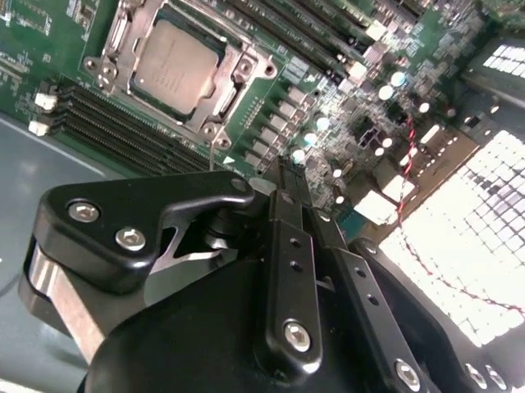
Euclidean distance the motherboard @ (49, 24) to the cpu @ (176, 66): 0.079 m
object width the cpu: 0.042 m
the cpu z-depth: 0.189 m
